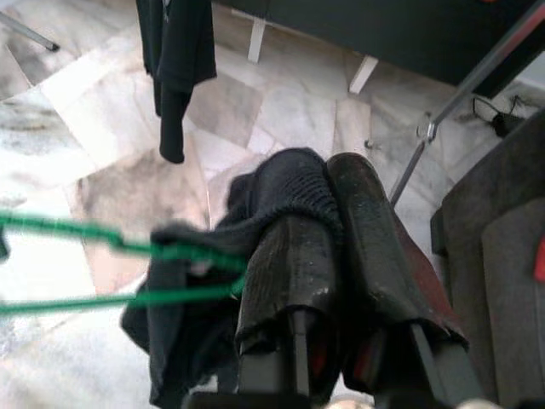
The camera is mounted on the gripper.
- depth of point [211, 102]: 1.11 m.
- depth of point [123, 148]: 0.96 m.
- depth of point [477, 211]: 0.84 m.
